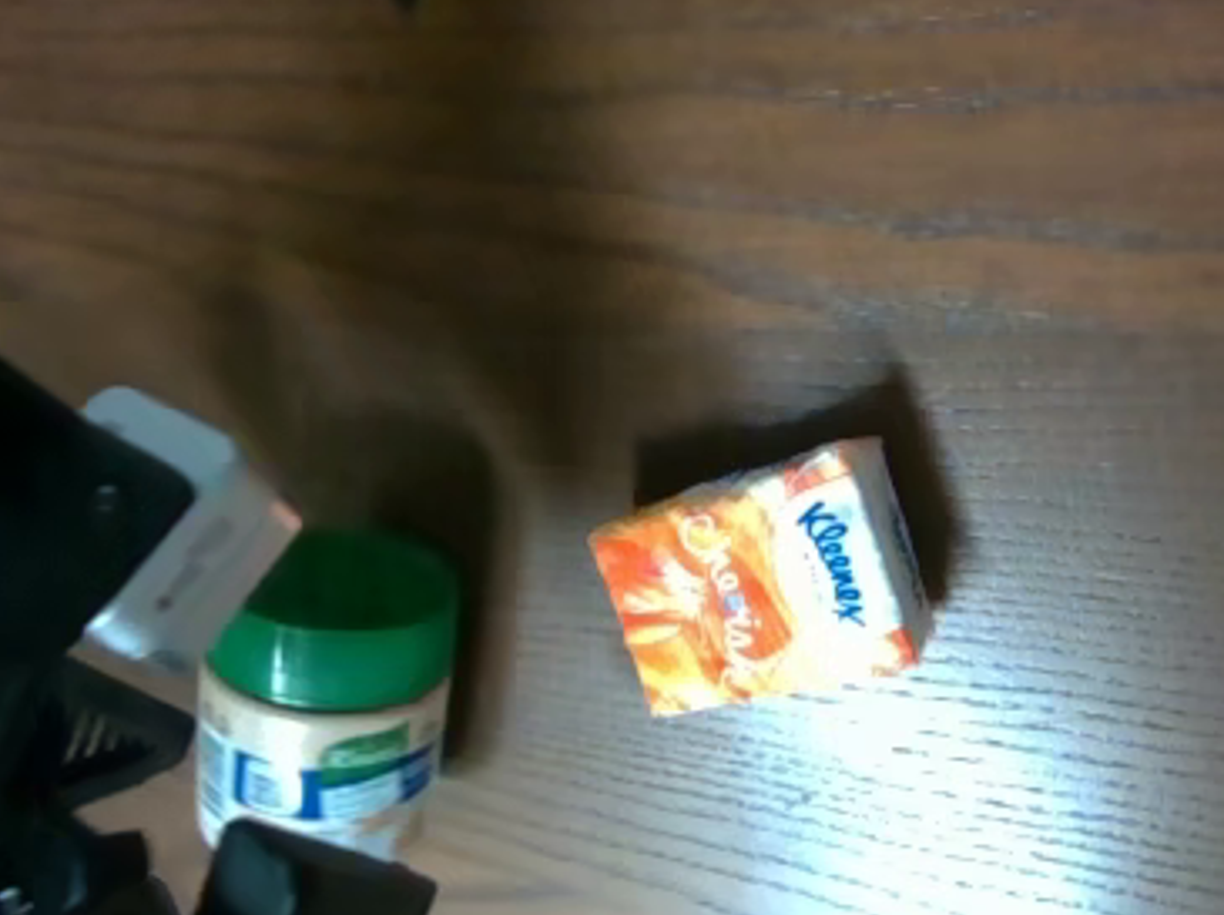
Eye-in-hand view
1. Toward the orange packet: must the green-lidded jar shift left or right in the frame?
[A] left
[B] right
[B] right
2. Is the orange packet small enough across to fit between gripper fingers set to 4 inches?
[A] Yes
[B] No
[A] Yes
